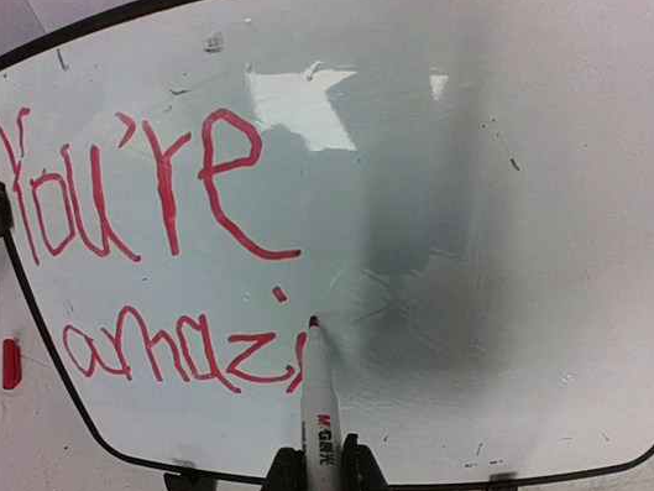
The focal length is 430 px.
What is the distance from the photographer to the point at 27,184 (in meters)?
0.139

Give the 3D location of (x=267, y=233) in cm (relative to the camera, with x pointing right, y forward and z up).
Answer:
(-1.9, 13.5, 0.4)

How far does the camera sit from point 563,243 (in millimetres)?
124

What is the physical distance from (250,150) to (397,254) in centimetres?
5.6

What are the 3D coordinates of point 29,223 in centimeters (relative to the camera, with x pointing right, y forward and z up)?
(-12.2, 14.5, 1.0)

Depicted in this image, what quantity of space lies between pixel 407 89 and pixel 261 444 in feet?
0.513

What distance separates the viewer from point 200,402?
0.170m

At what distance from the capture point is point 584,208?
11.8 centimetres

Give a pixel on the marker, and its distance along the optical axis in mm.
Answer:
(320, 398), 106 mm

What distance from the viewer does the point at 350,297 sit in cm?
14.1

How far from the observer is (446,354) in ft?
0.479

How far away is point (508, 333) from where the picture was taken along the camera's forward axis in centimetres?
13.9

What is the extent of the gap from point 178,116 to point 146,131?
13mm

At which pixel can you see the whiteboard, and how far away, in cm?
[516,200], 12.1 cm

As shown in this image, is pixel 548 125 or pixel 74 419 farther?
pixel 74 419

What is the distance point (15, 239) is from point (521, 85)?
199 mm

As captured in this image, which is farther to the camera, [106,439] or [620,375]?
[106,439]

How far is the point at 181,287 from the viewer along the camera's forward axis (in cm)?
14.8

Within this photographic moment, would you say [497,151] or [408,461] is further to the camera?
[408,461]
